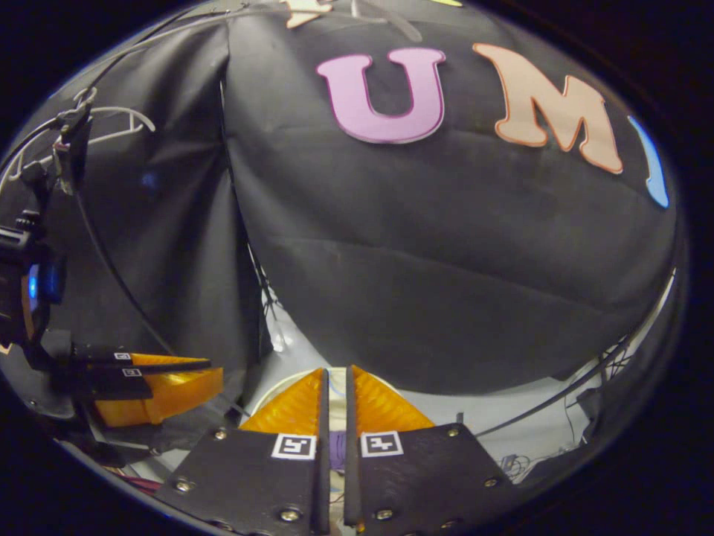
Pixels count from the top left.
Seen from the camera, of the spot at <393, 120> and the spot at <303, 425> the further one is the spot at <393, 120>.
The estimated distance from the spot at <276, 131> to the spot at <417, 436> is 63.1 cm.
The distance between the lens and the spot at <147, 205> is 38.1 cm.
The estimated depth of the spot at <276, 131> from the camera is 45.9 cm.
